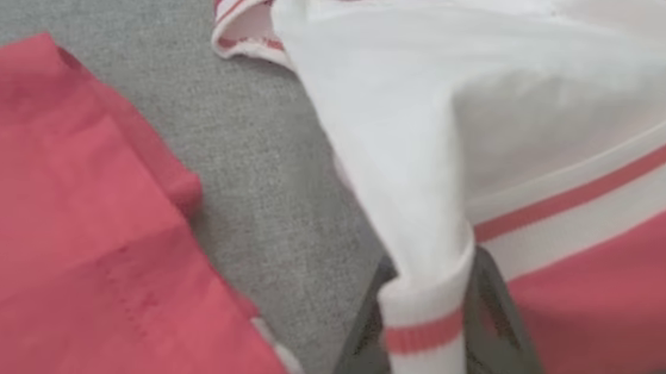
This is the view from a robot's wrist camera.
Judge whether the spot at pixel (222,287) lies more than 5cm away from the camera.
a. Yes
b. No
a.
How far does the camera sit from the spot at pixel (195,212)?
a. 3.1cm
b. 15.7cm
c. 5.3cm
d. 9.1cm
b.
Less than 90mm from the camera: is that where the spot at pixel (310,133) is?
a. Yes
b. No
b.
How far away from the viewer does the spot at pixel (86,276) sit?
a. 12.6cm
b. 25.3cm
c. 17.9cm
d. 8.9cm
a.
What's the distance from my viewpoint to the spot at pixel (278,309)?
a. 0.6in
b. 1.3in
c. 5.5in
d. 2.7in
c.
